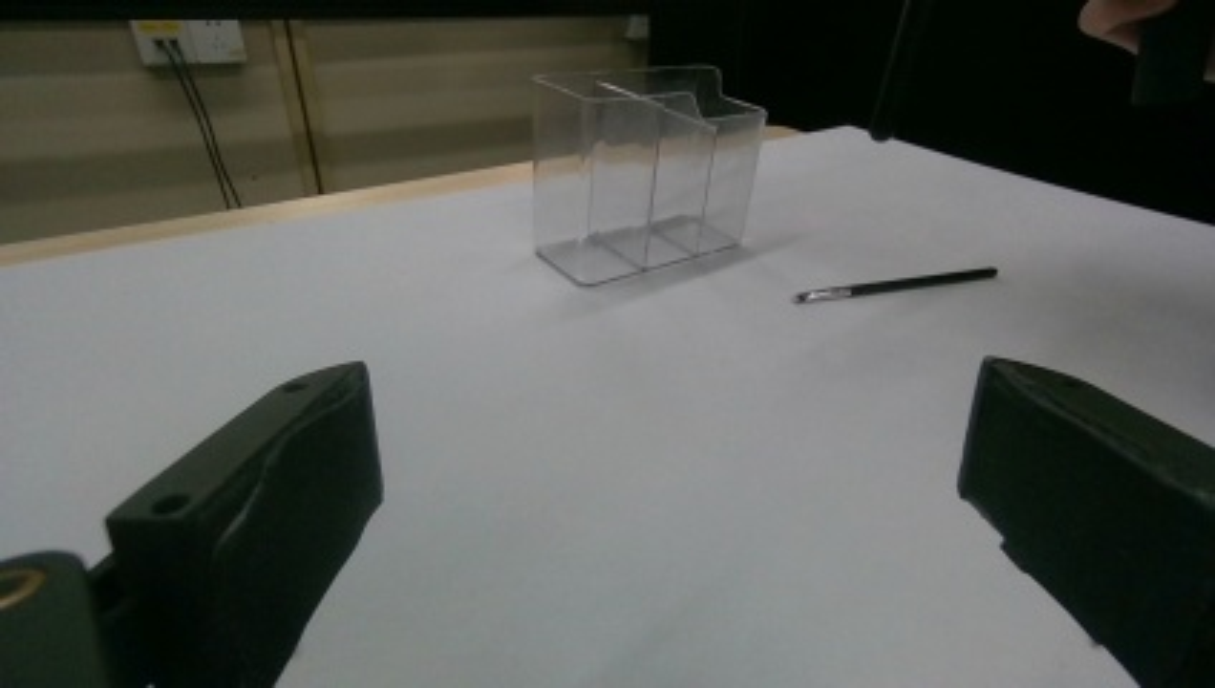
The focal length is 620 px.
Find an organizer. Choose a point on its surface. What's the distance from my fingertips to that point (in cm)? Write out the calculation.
Where the fingertips would meet: pixel (661, 386), depth ≈ 11.4 cm
Organizer: pixel (646, 141), depth ≈ 31.5 cm
Forward = object depth − fingertip depth = 31.5 − 11.4 = 20.1 cm
Right of the fingertips ≈ 1.0 cm
Down from the fingertips ≈ -11.0 cm
Total distance = √(forward² + right² + down²) = √(20.1² + 1.0² + (-11.0)²) = 22.9 cm
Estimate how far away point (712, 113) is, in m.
0.385
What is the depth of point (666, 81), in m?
0.372
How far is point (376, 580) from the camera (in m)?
0.185
